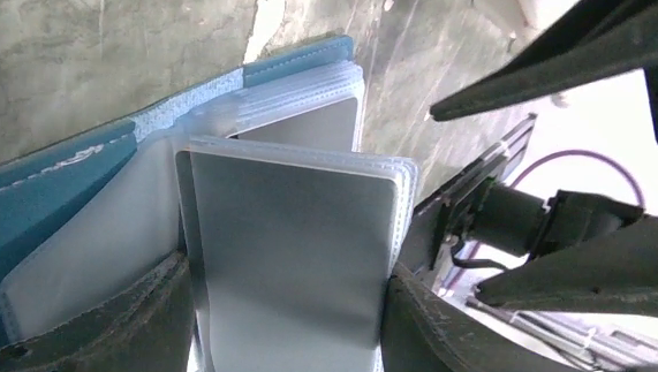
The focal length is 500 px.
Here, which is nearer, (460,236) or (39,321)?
(39,321)

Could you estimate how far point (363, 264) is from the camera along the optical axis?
126 mm

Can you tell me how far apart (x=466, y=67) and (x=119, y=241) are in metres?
0.280

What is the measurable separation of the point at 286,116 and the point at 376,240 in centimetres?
4.7

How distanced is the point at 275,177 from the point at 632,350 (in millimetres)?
818

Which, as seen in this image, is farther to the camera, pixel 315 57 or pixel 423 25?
pixel 423 25

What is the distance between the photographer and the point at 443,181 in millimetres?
400

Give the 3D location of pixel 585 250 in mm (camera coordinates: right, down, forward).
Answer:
(82, 21, 161)

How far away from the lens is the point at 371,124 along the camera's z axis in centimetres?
23.9

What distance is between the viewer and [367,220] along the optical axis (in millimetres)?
119

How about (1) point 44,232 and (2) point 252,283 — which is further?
(2) point 252,283

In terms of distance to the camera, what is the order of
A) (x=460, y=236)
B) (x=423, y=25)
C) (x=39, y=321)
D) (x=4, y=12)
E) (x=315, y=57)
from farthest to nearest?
(x=460, y=236) → (x=423, y=25) → (x=315, y=57) → (x=39, y=321) → (x=4, y=12)

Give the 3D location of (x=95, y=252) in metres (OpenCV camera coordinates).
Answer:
(-0.055, 0.016, 0.115)

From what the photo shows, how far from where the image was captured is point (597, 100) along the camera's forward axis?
690 millimetres

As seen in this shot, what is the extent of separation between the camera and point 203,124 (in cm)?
12.7

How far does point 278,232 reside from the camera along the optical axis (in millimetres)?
125

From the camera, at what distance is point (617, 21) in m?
0.137

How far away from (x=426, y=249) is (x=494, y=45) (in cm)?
17.1

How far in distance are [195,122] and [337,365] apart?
80 millimetres

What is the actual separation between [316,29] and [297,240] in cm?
8.1

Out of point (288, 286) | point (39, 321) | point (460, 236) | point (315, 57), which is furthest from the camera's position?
point (460, 236)

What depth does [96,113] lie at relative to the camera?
10.8cm

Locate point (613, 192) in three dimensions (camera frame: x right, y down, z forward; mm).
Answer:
(396, 10, 704)
